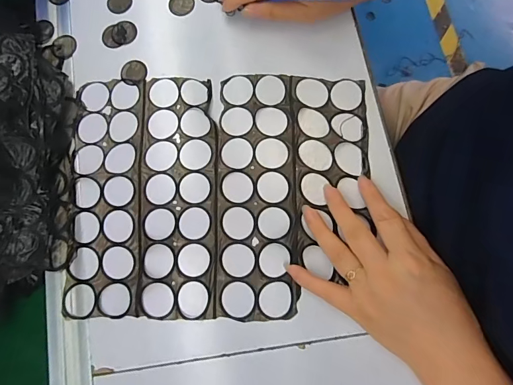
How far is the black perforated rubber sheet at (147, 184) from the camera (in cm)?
36.1
